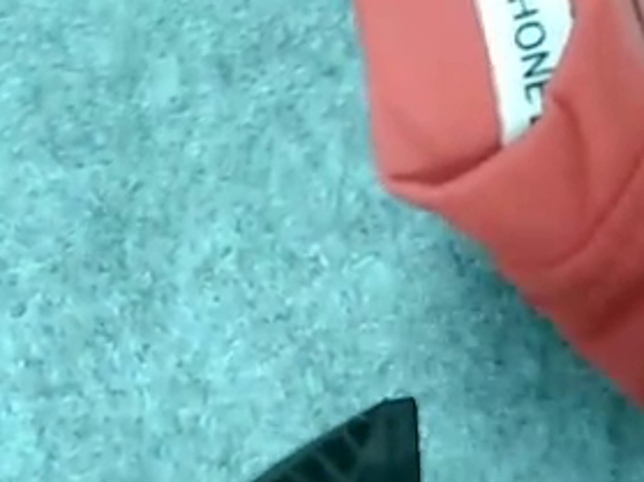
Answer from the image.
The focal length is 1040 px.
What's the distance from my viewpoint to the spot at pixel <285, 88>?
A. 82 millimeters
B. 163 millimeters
B. 163 millimeters
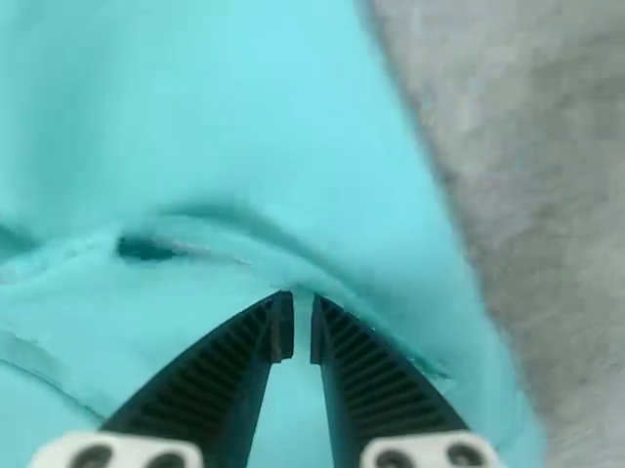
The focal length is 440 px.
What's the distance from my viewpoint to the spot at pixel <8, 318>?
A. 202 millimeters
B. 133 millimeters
B. 133 millimeters
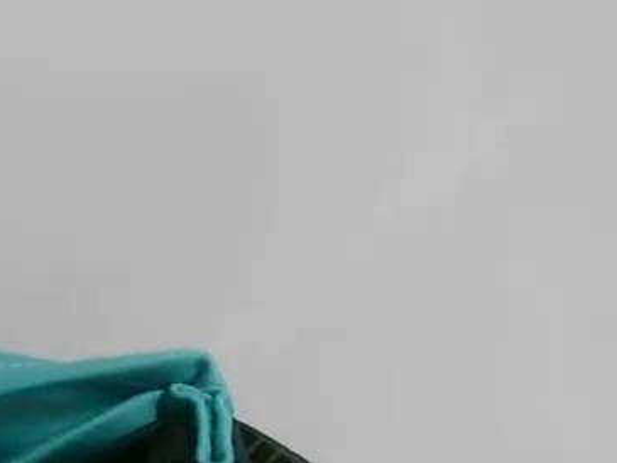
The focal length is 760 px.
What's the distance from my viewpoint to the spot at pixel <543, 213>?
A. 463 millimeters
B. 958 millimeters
A. 463 millimeters
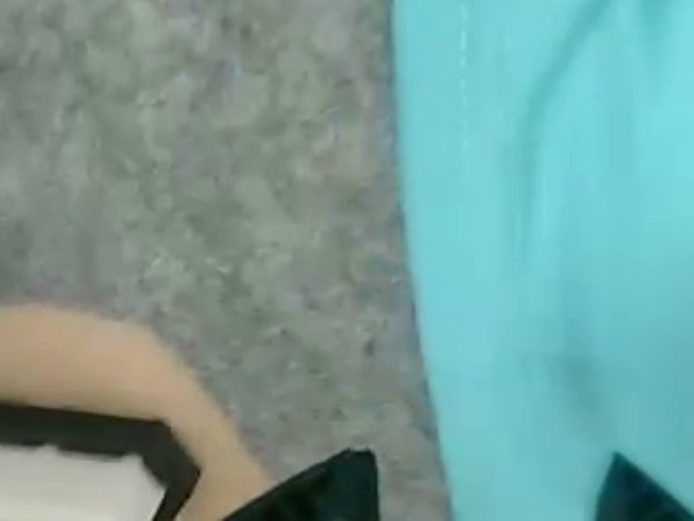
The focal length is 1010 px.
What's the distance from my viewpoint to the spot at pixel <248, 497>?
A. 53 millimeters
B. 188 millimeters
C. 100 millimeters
B. 188 millimeters
